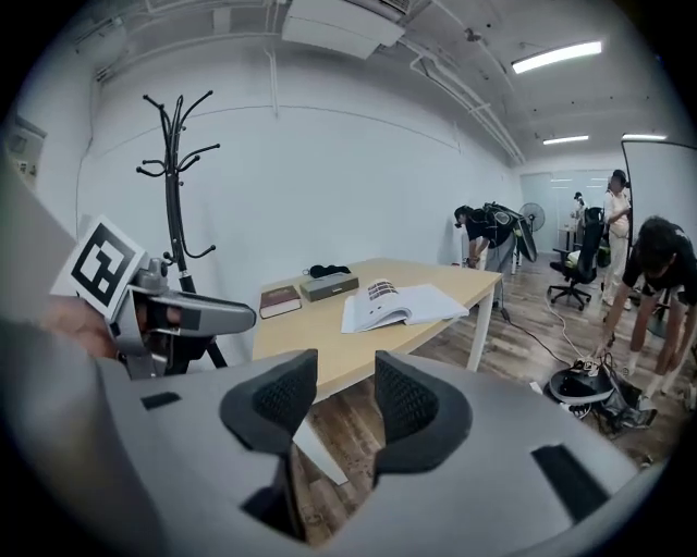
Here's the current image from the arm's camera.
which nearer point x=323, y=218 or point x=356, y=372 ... Point x=356, y=372
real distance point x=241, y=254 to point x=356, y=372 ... 110.7 cm
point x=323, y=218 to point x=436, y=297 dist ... 102.2 cm
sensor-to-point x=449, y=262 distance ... 206.9 cm
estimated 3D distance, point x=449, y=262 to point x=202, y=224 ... 267.3 cm
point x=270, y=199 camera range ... 104.9 cm
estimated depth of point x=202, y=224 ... 87.3 cm
